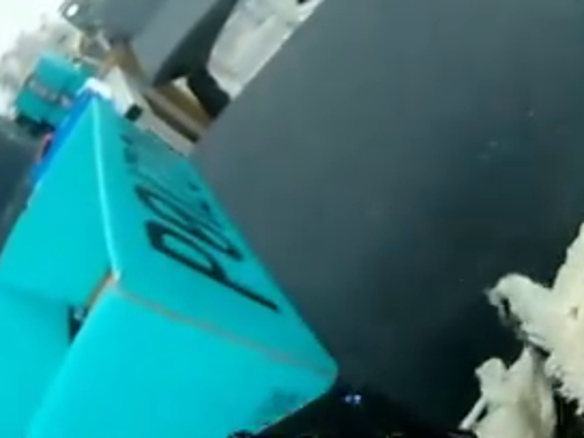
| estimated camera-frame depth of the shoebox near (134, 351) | 19.1 cm |
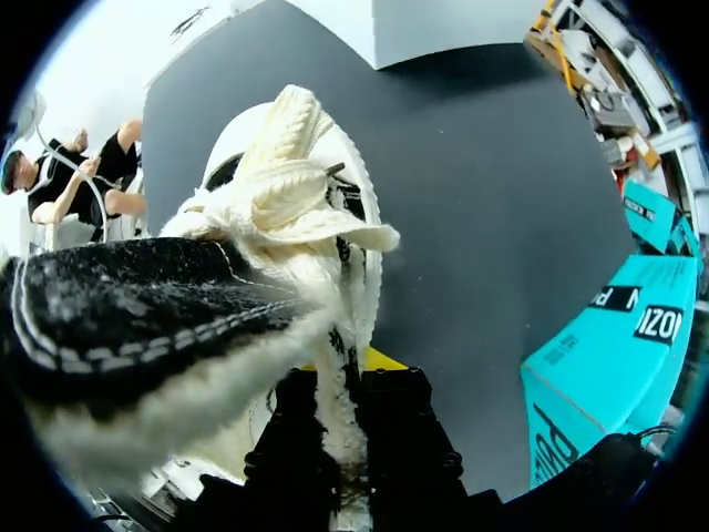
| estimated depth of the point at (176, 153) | 23.9 cm |
